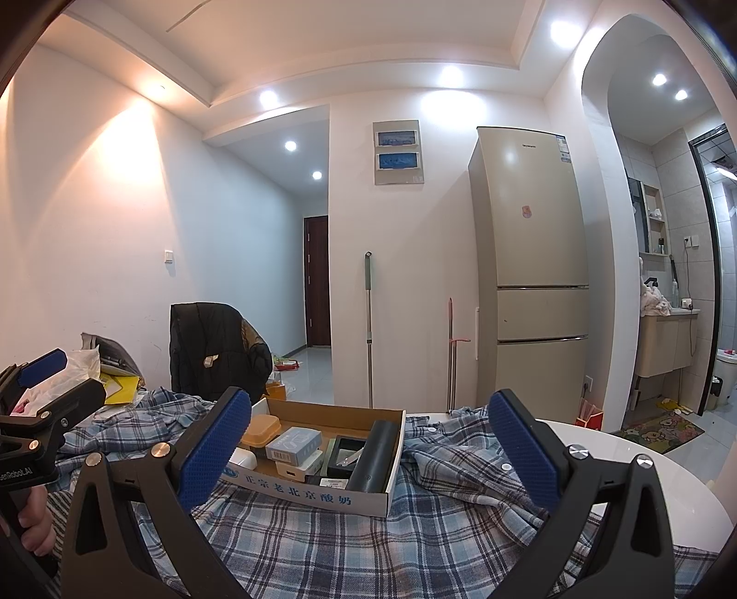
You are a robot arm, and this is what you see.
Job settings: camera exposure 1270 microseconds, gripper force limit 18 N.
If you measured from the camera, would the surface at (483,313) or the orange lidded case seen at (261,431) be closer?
The orange lidded case seen at (261,431)

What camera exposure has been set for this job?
1270 microseconds

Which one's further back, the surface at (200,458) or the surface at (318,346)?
The surface at (318,346)

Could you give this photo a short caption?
Open gripper facing a box of small items at home

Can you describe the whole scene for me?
A gripper with blue pads faces a table covered in plaid fabric, where an open cardboard box holds several small items. Behind it are a dark jacket draped over a chair, a tall beige fridge and a white wall with a small picture. A hallway leads to a dark door on the left, and an archway on the right opens to a washing area.

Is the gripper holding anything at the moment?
No, the gripper's jaws are open with nothing between them.

